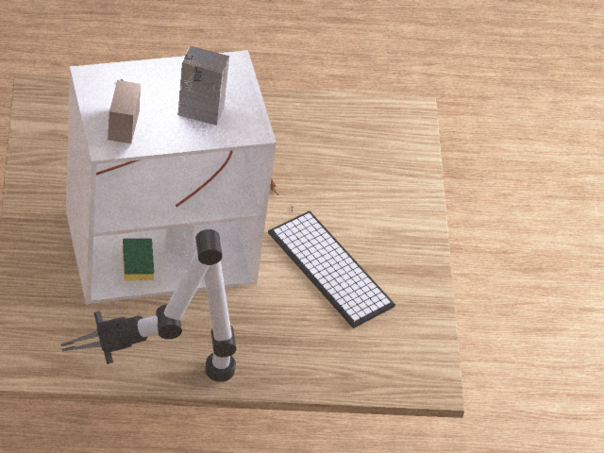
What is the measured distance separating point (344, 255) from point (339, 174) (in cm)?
29.0

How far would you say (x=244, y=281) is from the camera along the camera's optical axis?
16.633 ft

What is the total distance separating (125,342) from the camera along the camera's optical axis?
4.652 metres

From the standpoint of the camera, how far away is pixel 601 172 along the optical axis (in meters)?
6.354

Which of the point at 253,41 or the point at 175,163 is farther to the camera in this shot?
the point at 253,41

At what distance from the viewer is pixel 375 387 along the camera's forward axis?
4.913 meters

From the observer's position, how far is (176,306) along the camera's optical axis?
458.6 centimetres

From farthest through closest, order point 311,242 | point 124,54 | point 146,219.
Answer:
point 124,54, point 311,242, point 146,219

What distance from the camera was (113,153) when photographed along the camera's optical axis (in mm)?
4628

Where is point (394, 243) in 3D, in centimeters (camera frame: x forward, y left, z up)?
(521.7, -23.5, -4.4)

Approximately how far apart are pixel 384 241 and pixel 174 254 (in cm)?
53.9

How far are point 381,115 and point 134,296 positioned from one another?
0.924 m

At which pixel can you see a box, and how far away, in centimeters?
[203, 85], 463.3 centimeters

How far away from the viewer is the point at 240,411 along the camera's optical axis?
5.619m

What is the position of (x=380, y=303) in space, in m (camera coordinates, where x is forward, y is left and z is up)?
(5.062, -0.193, -0.189)

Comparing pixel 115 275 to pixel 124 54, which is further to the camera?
pixel 124 54

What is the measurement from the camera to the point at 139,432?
5538 mm

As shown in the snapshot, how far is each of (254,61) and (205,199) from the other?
1679 millimetres
